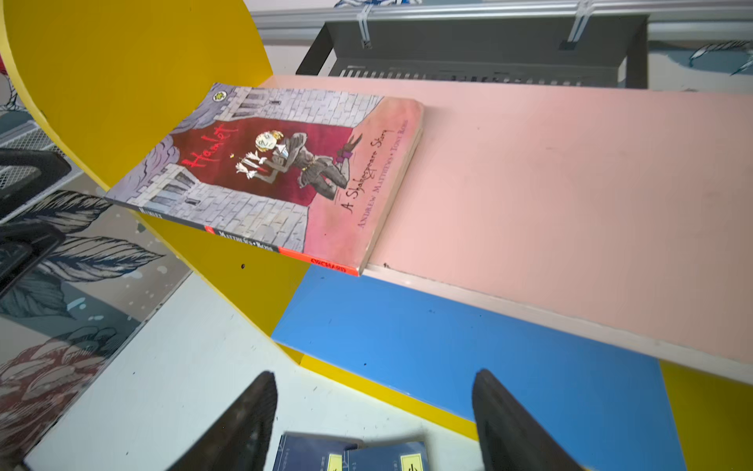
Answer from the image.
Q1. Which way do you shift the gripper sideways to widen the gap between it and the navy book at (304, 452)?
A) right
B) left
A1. A

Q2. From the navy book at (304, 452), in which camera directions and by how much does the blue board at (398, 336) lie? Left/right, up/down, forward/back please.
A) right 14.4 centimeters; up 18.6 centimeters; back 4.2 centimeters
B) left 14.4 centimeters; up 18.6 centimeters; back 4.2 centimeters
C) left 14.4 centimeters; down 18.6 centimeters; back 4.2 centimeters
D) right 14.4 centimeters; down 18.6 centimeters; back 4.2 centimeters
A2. A

